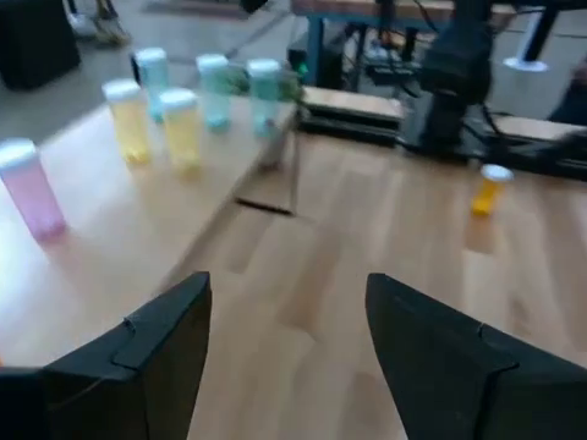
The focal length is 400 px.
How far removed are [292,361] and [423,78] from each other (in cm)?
45.0

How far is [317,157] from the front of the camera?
2.036 feet

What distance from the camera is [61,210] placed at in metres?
0.274

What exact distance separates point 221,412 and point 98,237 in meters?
0.173

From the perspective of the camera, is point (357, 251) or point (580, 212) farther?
point (580, 212)

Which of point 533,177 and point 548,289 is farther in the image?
point 533,177

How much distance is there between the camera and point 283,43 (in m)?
3.612

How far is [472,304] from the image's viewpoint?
0.410m

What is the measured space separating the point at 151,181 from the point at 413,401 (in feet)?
0.882

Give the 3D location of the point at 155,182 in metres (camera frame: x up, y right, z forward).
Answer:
(0.029, -0.108, 0.304)

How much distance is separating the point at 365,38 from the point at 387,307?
9.402 feet

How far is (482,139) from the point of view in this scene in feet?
1.996

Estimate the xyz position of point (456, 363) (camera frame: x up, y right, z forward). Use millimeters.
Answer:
(-25, 28, 71)

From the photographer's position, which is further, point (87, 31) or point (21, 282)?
point (87, 31)

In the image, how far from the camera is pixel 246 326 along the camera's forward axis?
37.8 cm

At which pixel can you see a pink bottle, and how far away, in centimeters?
[32, 193], 23.0 centimeters

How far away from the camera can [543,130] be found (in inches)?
26.67

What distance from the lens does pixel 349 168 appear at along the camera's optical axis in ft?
1.962
